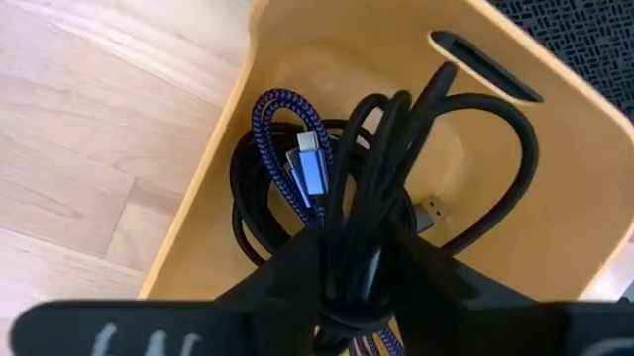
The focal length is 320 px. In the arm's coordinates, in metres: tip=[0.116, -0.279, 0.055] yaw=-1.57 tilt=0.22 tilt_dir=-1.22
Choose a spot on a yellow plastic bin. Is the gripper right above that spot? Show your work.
Yellow plastic bin: pixel (340, 49)
Going straight down, the gripper lands at: (348, 233)
Error right in the picture ≈ 0.007 m, ignoring height (the point only appears left of the landing spot because of the viewpoint)
Error up in the picture ≈ 0.063 m
Picture right, in the arm's axes = (cos(yaw), sin(yaw)) = (cos(-1.57), sin(-1.57)) = (0.001, -1.000)
Picture up, in the arm's axes = (-sin(yaw), cos(yaw)) = (1.000, 0.001)
Move = error right × picture right + error up × picture up = 0.007 × (0.001, -1.000) + 0.063 × (1.000, 0.001) = (0.063, -0.007) m
Target = tip + move = (0.116, -0.279) + (0.063, -0.007) = (0.179, -0.286) m
Length of the move = √(0.063² + (-0.007)²) = 0.063 m
Lined up (within 0.02 m)? 0.063 ≥ 0.02, so no
